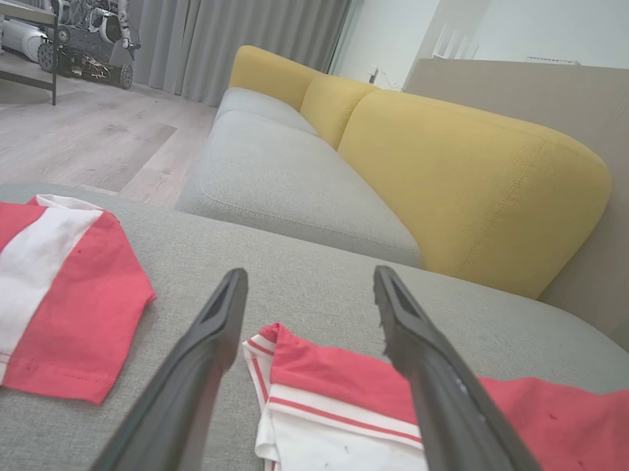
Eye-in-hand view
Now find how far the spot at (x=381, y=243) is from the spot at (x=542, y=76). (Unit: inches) I get 32.2 in.
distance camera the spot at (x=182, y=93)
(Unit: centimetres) Estimated at 335.8 cm.
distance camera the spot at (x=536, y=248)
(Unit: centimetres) About 71.7 cm.
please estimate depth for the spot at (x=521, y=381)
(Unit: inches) I'd say 11.7 in.
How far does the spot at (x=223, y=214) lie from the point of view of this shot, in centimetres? Depth: 60.4 cm.
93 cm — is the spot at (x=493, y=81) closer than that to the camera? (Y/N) N.
